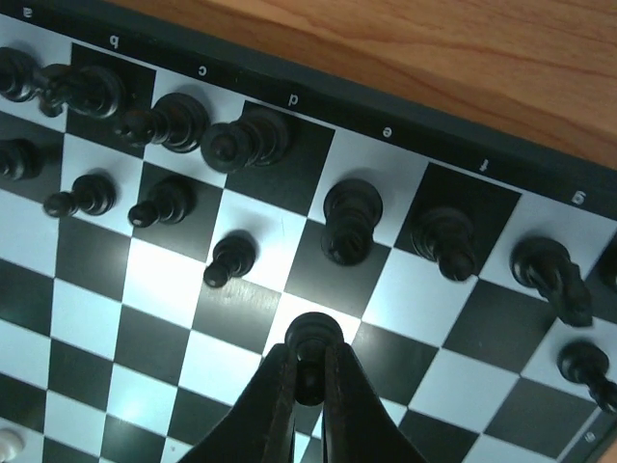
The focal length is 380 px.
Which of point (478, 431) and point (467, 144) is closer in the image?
point (467, 144)

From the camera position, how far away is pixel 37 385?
18.2cm

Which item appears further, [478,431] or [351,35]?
[478,431]

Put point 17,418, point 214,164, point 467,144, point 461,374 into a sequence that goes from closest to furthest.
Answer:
point 214,164
point 467,144
point 461,374
point 17,418

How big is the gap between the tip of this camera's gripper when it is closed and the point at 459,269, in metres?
0.044

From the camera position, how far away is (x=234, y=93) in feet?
0.404

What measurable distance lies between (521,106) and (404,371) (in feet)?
0.345

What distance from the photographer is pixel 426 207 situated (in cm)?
12.6

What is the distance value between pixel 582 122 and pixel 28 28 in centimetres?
19.0

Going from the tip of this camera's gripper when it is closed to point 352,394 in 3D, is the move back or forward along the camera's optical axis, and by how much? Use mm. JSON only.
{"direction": "back", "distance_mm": 30}

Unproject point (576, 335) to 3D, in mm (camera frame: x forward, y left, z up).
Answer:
(132, -95, -37)

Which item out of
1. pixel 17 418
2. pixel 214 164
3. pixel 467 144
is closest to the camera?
pixel 214 164

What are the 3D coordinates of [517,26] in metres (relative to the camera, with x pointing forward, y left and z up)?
(0.119, -0.066, 0.065)

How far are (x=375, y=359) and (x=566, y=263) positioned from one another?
2.94 inches

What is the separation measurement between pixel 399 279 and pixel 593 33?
0.099 meters

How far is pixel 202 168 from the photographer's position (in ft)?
0.437

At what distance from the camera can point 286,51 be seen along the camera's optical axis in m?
0.132

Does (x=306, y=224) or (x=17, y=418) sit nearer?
(x=306, y=224)

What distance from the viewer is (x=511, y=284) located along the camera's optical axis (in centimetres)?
12.9

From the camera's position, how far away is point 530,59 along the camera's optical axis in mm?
122

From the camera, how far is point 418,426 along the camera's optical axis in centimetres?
15.5

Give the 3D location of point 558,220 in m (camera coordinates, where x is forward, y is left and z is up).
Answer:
(0.120, -0.080, 0.003)

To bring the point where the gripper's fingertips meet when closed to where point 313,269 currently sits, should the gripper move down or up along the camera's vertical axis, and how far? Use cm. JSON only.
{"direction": "up", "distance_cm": 2.0}

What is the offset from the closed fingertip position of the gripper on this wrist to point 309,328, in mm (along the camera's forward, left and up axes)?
(3, 1, 9)

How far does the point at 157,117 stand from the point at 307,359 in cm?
7.8

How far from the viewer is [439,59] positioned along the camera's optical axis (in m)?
0.126

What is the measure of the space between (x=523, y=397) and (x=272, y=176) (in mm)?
127
